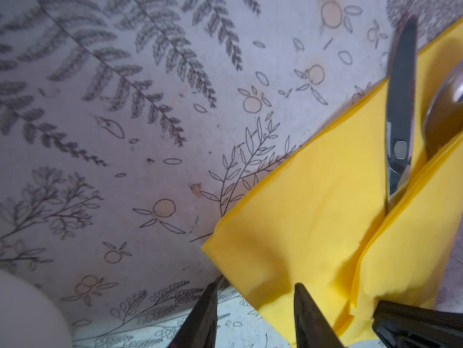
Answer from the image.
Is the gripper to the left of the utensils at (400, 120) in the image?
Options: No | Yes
Yes
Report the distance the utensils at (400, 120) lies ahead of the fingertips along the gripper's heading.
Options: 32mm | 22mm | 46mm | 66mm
46mm
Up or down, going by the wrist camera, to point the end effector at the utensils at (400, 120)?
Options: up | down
up
